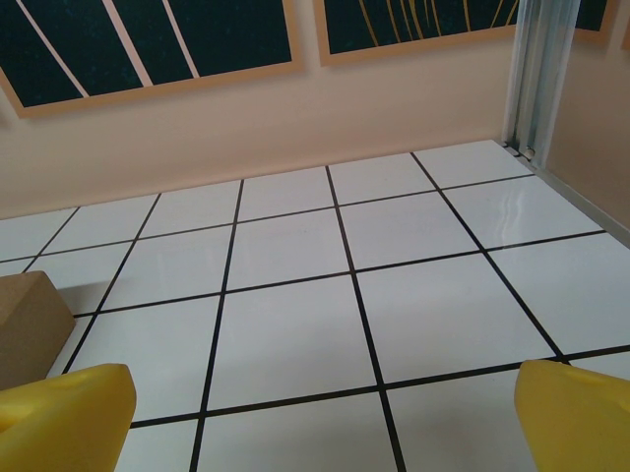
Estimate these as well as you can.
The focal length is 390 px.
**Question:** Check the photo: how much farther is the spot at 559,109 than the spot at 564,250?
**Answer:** 15.3 cm

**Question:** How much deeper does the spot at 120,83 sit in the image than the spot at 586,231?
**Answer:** 13.5 cm

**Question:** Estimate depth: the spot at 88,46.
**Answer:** 40.7 cm

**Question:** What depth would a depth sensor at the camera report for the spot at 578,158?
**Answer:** 41.0 cm

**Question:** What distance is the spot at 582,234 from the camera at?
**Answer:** 29.1 cm

